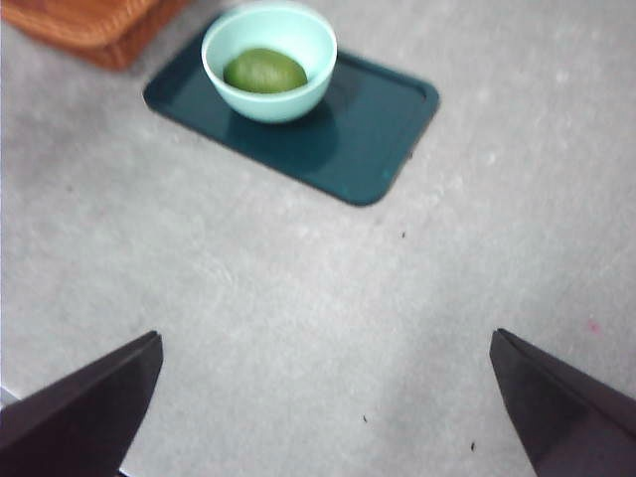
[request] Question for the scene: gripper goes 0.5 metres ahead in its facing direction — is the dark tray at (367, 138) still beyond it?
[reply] No
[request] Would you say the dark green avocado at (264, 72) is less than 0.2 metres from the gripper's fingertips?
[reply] No
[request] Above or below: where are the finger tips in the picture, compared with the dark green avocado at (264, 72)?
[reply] Below
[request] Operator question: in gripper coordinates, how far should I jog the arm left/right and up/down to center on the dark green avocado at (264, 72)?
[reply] 0.055 metres to the left / 0.065 metres up
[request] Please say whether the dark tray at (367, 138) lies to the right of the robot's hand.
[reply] Yes
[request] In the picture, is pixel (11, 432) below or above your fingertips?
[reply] Below
